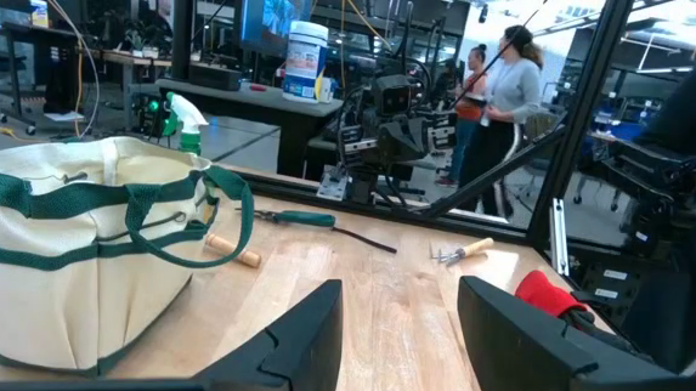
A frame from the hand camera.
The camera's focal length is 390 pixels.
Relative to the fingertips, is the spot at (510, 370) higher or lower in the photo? The spot at (510, 370) is lower in the photo.
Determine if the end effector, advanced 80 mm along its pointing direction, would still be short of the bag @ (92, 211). yes
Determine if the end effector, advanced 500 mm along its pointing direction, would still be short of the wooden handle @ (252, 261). no
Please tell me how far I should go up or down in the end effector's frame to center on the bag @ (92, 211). The up/down move of the end effector in its own frame that lines it up with the bag @ (92, 211) is 3.2 cm down.
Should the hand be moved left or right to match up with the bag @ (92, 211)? Looks like left.
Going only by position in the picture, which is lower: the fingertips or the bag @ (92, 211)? The fingertips are lower in the picture.
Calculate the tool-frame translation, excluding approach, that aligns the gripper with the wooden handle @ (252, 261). The gripper should go 14.7 cm left and 15.6 cm down.
